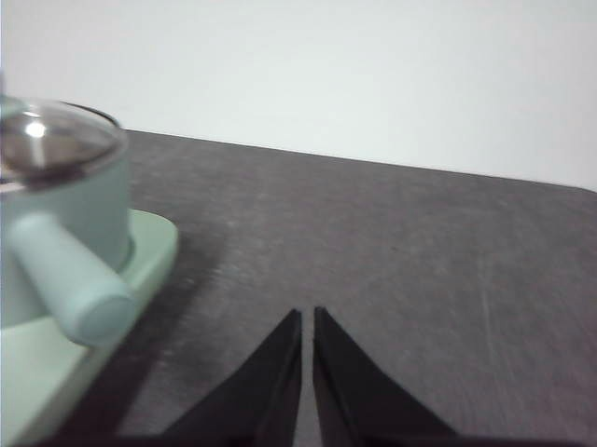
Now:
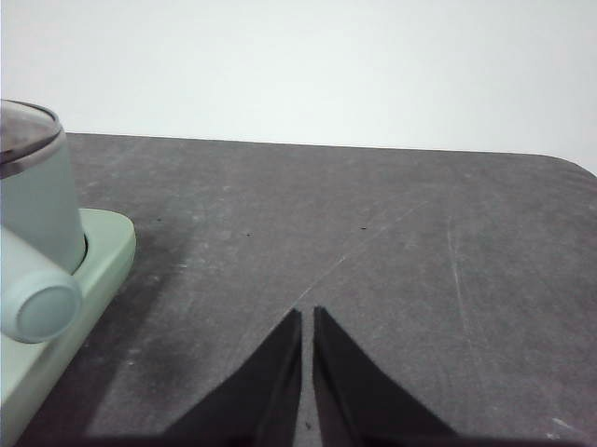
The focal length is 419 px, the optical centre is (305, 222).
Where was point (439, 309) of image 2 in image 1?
[467, 339]
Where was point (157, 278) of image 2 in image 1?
[192, 282]
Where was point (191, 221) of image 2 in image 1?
[227, 227]
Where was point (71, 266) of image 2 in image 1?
[116, 265]
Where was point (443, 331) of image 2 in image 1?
[469, 362]
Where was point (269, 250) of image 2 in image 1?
[300, 263]
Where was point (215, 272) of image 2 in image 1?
[247, 280]
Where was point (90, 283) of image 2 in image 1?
[135, 286]
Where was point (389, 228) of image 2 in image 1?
[420, 251]
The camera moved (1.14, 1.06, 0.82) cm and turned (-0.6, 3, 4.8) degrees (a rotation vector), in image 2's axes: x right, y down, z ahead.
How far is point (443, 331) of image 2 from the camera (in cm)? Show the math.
Same point in image 1: (469, 362)
Lens distortion: small
Without the rotation = (469, 362) rotated by (0.6, -3, -4.8) degrees = (454, 342)
Disparity in x = 454 − 443 = 11 px
Pixels from centre = 454 − 305 = 149 px
Depth = (focal length × move right − pixels from centre × move ahead) / disparity = (419 × 1.14 − 149 × 0.82) / 11 = (477.66 − 122.18) / 11 = 355.48 / 11 = 32.3 cm
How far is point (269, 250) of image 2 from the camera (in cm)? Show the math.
Same point in image 1: (300, 263)
Lens distortion: small
Without the rotation = (300, 263) rotated by (0.6, -3, -4.8) degrees = (281, 260)
Disparity in x = 281 − 269 = 12 px
Pixels from centre = 281 − 305 = -24 px
Depth = (focal length × move right − pixels from centre × move ahead) / disparity = (419 × 1.14 − (-24) × 0.82) / 12 = (477.66 − (-19.68)) / 12 = 497.34 / 12 = 41.4 cm
